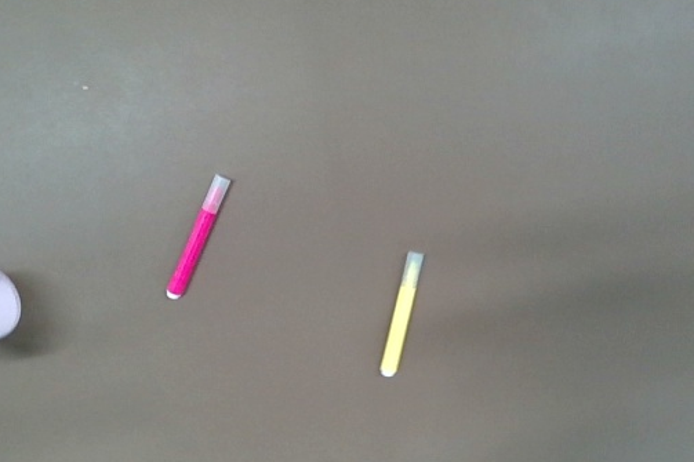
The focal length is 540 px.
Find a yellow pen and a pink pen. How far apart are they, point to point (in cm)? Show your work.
Yellow pen: at (403, 309), depth: about 54.7 cm
Pink pen: at (215, 195), depth: about 51.9 cm
Difference across the image: about 21.7 cm
Depth difference = 54.7 - 51.9 = 2.8 cm
Straight-line distance = sqrt(difference across the image^2 + depth difference^2) = sqrt(21.7^2 + 2.8^2) = 21.9 cm
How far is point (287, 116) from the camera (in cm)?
50.5
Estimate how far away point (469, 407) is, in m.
0.579
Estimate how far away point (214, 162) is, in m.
0.517
